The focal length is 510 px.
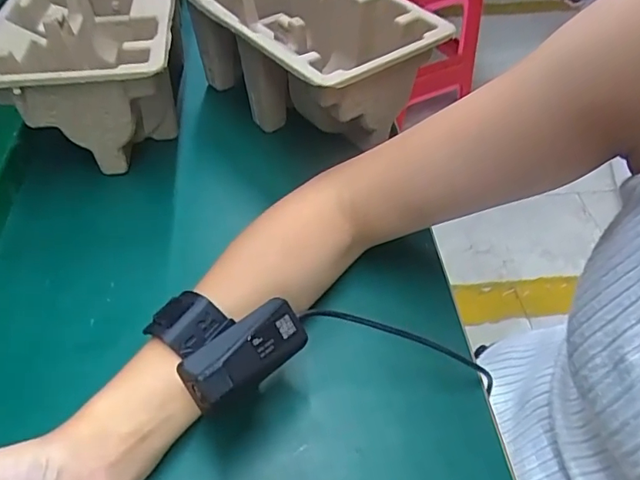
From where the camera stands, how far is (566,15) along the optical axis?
79.56 inches

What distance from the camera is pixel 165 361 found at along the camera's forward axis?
28.7 cm

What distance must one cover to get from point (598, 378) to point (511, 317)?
99.6 cm

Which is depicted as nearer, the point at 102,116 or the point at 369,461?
the point at 369,461

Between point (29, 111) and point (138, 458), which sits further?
point (29, 111)

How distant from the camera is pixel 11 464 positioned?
230mm

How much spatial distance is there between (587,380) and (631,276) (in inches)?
2.29

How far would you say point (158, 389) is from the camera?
0.280 metres

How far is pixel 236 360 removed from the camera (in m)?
0.264

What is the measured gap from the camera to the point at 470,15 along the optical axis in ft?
4.245

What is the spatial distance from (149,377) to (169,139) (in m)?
0.265

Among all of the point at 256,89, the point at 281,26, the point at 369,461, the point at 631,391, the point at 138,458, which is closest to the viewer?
the point at 631,391

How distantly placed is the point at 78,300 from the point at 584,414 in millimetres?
363

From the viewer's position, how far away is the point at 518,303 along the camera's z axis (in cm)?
121.9

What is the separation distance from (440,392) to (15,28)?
430 mm

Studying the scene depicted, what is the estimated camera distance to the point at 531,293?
1227mm

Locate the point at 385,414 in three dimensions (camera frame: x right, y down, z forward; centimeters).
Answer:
(4.1, 10.8, 32.5)

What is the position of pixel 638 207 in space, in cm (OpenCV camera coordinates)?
(15.6, -1.6, 25.5)

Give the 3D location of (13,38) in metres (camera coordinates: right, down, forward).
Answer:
(-0.246, -0.161, 0.399)

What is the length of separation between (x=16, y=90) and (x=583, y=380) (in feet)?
1.329

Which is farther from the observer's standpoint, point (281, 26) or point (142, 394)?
point (281, 26)

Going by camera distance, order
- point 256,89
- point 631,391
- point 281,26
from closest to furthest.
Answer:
point 631,391 < point 281,26 < point 256,89

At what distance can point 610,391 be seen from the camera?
0.825 ft
